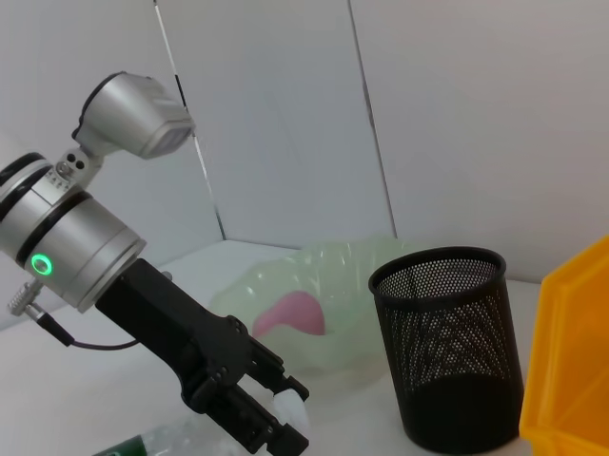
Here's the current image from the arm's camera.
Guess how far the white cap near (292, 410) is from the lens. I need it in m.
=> 0.345
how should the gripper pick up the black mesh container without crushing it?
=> grip it gently by the rim or sides and keep it upright, since thin mesh can bend if squeezed hard.
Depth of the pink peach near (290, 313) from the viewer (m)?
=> 0.498
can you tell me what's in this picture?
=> a silver and black robot arm gripper holds a small white object near a clear and green item lying on a white table, with a pale green dish holding something pink, a black mesh cup and part of a yellow-orange container nearby.
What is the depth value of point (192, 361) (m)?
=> 0.320
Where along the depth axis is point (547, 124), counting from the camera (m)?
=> 0.489
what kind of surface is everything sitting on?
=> it's all on a plain white tabletop with pale wall panels behind it.
